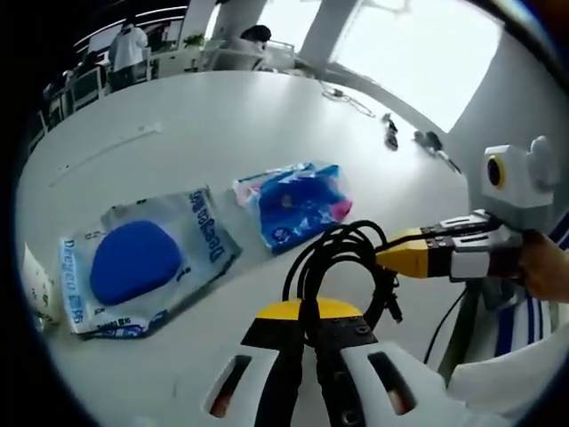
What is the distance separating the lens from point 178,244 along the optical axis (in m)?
0.146

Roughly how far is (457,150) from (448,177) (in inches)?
46.68

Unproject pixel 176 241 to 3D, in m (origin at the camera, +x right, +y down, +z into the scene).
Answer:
(-0.118, 0.021, 0.147)

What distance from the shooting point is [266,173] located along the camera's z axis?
0.251m

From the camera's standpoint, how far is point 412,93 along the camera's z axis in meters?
1.410

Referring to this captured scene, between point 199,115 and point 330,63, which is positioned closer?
point 199,115

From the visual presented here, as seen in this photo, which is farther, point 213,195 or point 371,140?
point 371,140

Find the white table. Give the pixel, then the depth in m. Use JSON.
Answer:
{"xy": [222, 125], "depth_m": 0.308}

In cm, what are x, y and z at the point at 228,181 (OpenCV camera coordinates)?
(-9.5, -4.8, 22.6)

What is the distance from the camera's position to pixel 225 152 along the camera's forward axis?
10.23 inches

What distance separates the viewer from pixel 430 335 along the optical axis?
0.563 ft

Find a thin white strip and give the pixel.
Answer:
(107, 151)

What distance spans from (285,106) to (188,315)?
20.67 inches

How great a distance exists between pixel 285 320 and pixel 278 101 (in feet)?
1.834

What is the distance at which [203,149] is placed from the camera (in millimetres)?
250

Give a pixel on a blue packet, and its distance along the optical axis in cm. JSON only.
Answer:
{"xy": [298, 200], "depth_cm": 22.4}

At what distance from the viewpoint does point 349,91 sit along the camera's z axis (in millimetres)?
1098

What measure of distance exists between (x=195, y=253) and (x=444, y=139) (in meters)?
2.101

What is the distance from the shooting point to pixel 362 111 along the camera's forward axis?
2.419ft

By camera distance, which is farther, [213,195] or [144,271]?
[213,195]

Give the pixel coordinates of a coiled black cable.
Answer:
[343, 236]
